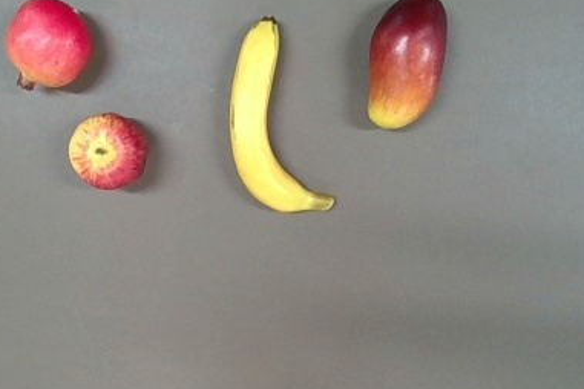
distance from camera to the banana: 568 mm.
object width the apple at (106, 149): 71 mm.
the apple at (106, 149) depth estimate: 549 mm.
point-to-point distance the banana at (262, 173)–the apple at (106, 149): 148 mm.
